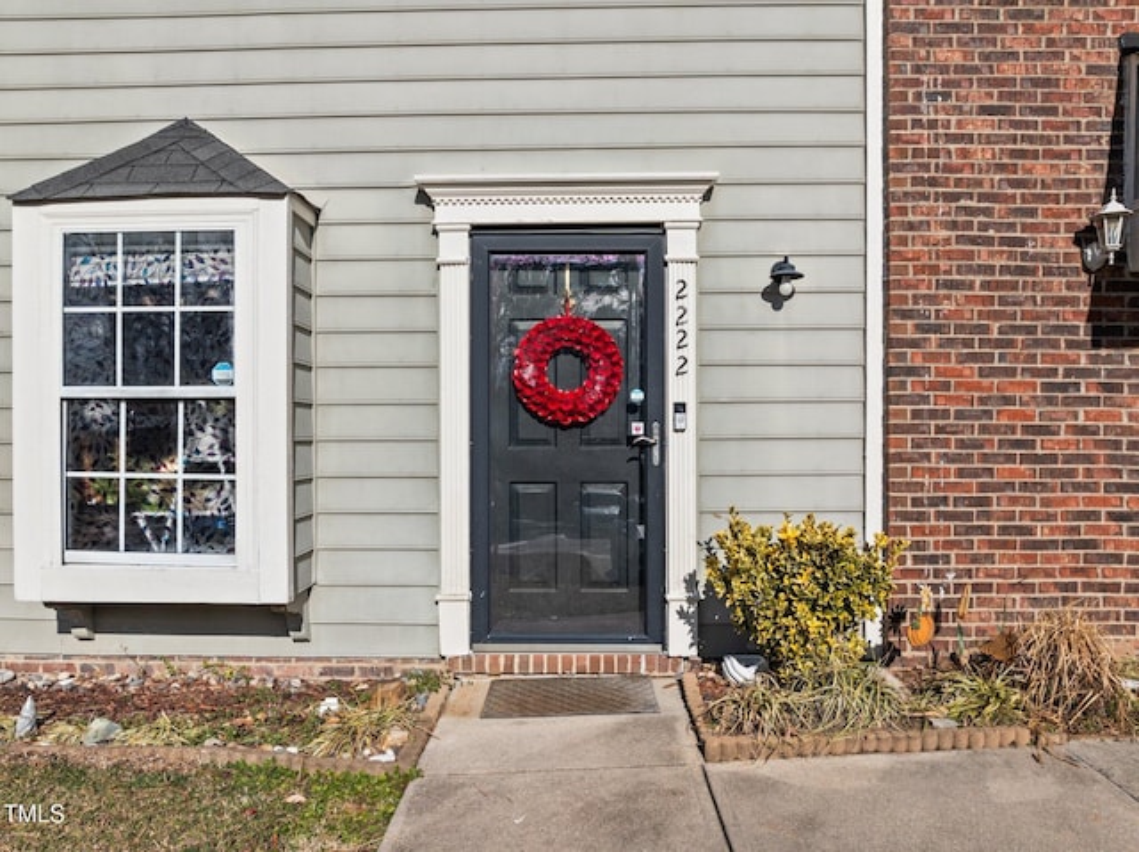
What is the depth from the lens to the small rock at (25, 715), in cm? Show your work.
Edge pixels: (28, 695), (26, 737)
Physical span across the view ~ 17.9 cm
Span in pixels = sqrt((28 - 26)**2 + (737 - 695)**2) = 42 px
Focal length ~ 860 px
Depth = focal length * physical span / span in pixels = 860 * 17.9 / 42 = 366.5 cm
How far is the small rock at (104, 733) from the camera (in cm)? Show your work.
Edge pixels: (83, 736), (122, 730)
Physical span across the view ~ 16.2 cm
Span in pixels = sqrt((122 - 83)**2 + (736 - 730)**2) = 39 px
Depth = focal length * physical span / span in pixels = 860 * 16.2 / 39 = 357.2 cm
